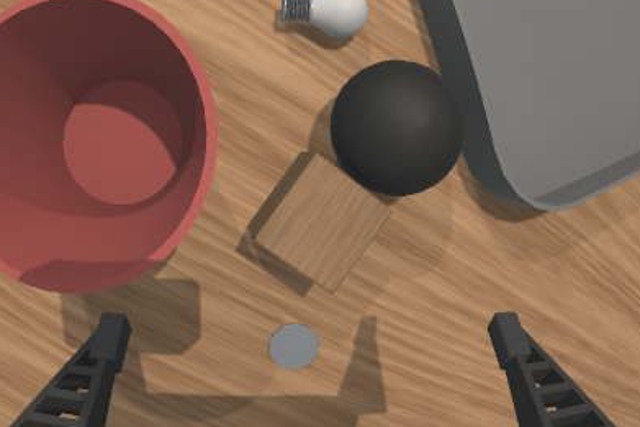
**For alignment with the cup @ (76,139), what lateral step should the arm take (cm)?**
10.2 cm to the left.

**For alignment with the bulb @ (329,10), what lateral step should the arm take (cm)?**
1.1 cm to the right.

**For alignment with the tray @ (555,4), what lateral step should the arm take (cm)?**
14.9 cm to the right.

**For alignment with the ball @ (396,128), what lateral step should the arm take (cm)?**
3.1 cm to the right.

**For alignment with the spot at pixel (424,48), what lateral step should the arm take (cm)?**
6.1 cm to the right.

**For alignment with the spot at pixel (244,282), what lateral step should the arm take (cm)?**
2.7 cm to the left.

